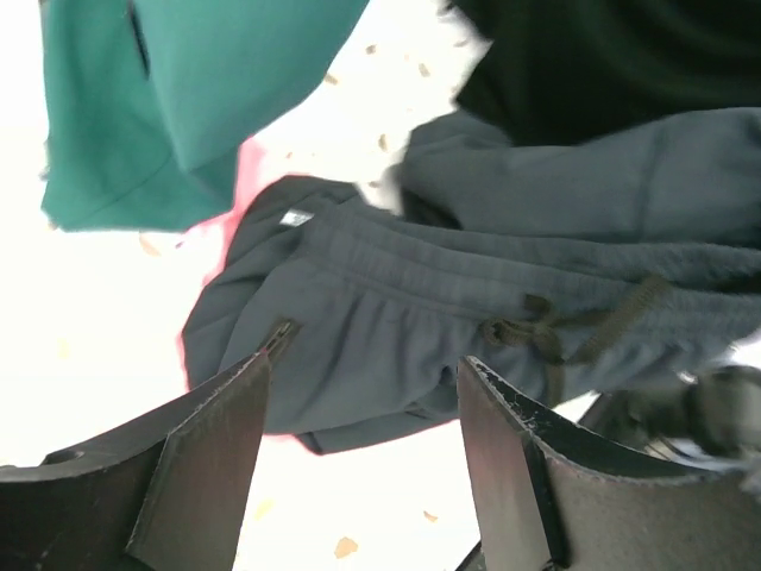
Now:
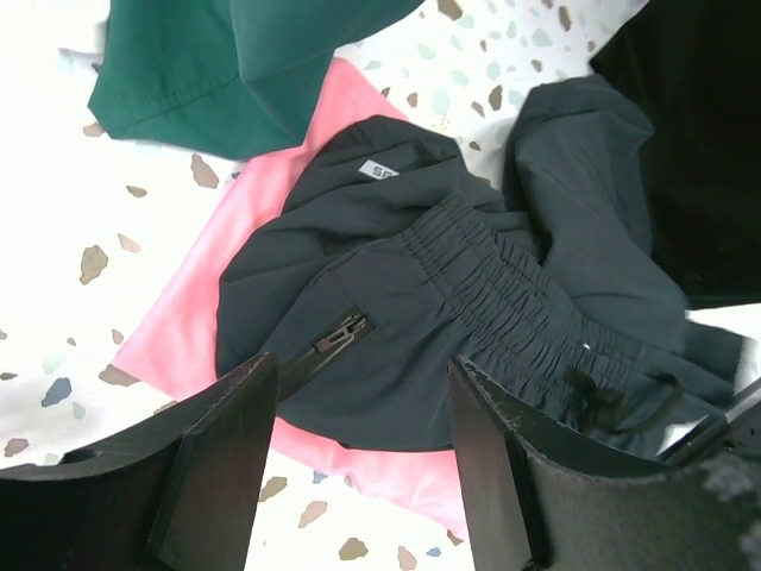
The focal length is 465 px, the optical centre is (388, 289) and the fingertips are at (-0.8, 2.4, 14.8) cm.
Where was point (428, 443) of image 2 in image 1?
[380, 412]
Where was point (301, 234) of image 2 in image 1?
[244, 283]
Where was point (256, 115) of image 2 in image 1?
[186, 193]
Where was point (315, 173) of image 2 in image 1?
[246, 230]
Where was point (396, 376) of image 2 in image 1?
[331, 357]
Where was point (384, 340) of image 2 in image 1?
[310, 332]
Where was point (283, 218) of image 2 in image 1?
[226, 272]
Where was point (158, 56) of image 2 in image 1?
[96, 159]
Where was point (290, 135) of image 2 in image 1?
[219, 201]
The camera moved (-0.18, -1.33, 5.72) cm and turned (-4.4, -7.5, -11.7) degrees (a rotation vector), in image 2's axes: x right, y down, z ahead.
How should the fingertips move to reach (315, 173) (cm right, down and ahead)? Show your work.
In image 1: (246, 230)
Lens distortion: small, but the parallax is too slight for a reliable depth
Estimated depth ≈ 25.0 cm
Right of the camera = (x − centre x) × depth / focal length = (315 − 388) × 25.0 / 465 = -3.9 cm
Down from the camera = (y − centre y) × depth / focal length = (173 − 289) × 25.0 / 465 = -6.2 cm
Offset = (right, down, depth) − fingertips = (-3.9, -6.2, 25.0) − (-0.8, 2.4, 14.8) = (-3.1, -8.6, 10.2) cm
Is that point where the fingertips would close? no
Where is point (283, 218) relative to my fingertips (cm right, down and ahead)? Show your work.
In image 1: (226, 272)
Lens distortion: small
Without the rotation = (226, 272) rotated by (4.4, 7.5, 11.7) degrees = (300, 212)
Parallax in x = 300 − 283 = 17 px
Pixels from centre = 300 − 388 = -88 px
Depth = (focal length × move right − pixels from centre × move ahead) / parallax = (465 × (-0.18) − (-88) × 5.72) / 17 = (-83.7 − (-503.36)) / 17 = 419.66 / 17 = 24.7 cm
Right of the camera = (x − centre x) × depth / focal length = (283 − 388) × 24.7 / 465 = -5.6 cm
Down from the camera = (y − centre y) × depth / focal length = (218 − 289) × 24.7 / 465 = -3.8 cm
Offset = (right, down, depth) − fingertips = (-5.6, -3.8, 24.7) − (-0.8, 2.4, 14.8) = (-4.8, -6.2, 9.9) cm
Is that point where the fingertips would close? no
